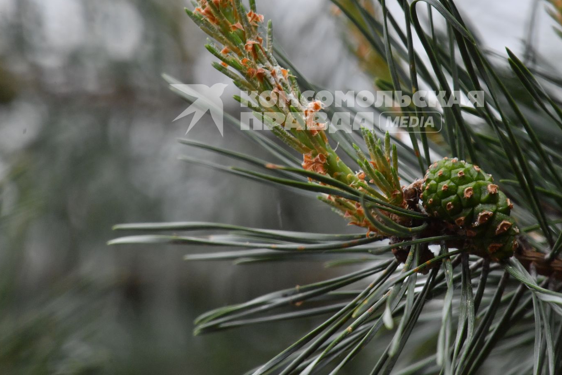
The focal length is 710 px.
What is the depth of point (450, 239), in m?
0.17
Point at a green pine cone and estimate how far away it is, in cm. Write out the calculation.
Pixel: (471, 206)
Edge pixels: (431, 164), (513, 251)
Apparent span = √((513 − 431)² + (251 − 164)²) = 120 px
Real span ≈ 2.8 cm
Distance from the camera = focal length × real span ÷ apparent span = 710 × 2.8 ÷ 120 = 16.6 cm
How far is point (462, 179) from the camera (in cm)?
16.6
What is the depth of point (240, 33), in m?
0.16
